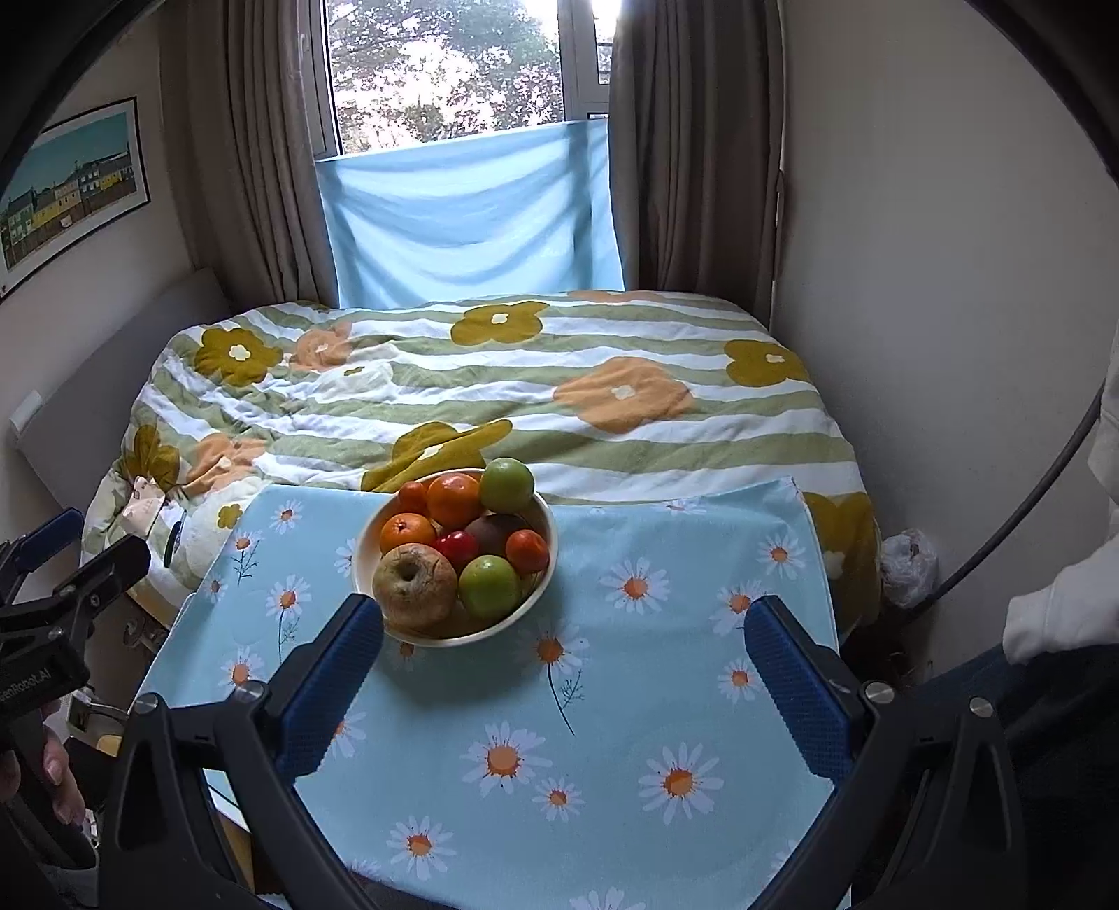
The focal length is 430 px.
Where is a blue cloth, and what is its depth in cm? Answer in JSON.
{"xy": [499, 213], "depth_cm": 132.9}
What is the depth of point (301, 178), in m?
1.041
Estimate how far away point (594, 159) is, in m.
1.191
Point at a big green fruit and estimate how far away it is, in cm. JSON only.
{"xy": [507, 484], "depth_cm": 39.3}
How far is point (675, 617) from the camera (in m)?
0.357
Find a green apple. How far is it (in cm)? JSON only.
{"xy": [487, 582], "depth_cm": 33.3}
